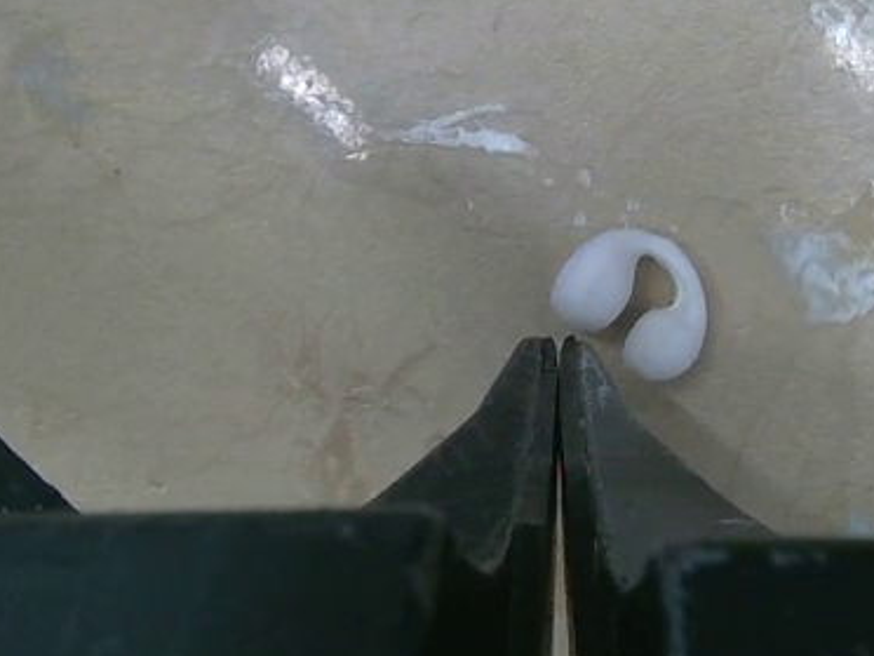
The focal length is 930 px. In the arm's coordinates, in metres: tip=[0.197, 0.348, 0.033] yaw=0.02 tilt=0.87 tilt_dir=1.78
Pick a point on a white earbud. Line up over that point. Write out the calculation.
White earbud: at (593, 283)
Going straight down, the gripper lands at: (587, 343)
Offset right in the image ≈ 0.003 m
Offset up in the image ≈ 0.012 m
Image right, in the arm's axes = (cos(yaw), sin(yaw)) = (cos(0.02), sin(0.02)) = (1.000, 0.020)
Image up, in the arm's axes = (-sin(yaw), cos(yaw)) = (-0.020, 1.000)
Move = offset right × image right + offset up × image up = 0.003 × (1.000, 0.020) + 0.012 × (-0.020, 1.000) = (0.003, 0.012) m
Goal = tip + move = (0.197, 0.348) + (0.003, 0.012) = (0.200, 0.360) m
Distance to move = √(0.003² + 0.012²) = 0.012 m
Lined up already (within 0.02 m)? 0.012 < 0.02, so yes
